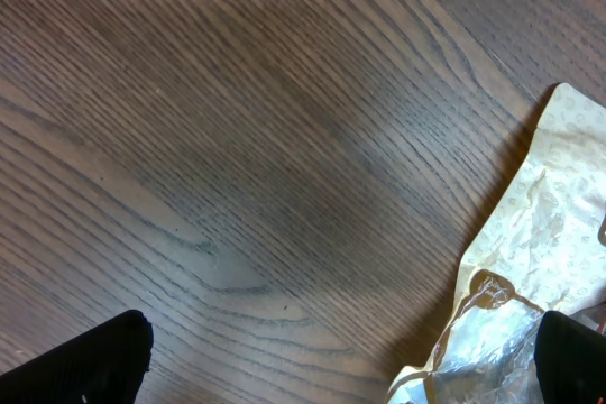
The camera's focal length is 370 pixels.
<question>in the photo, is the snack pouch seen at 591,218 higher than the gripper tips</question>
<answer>Yes.</answer>
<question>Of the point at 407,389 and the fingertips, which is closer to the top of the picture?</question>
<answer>The fingertips are closer to the top edge than the point at 407,389.</answer>
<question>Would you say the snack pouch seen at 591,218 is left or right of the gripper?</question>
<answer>right</answer>
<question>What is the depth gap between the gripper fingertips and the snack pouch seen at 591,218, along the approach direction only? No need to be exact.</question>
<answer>Around 8 cm to go.</answer>
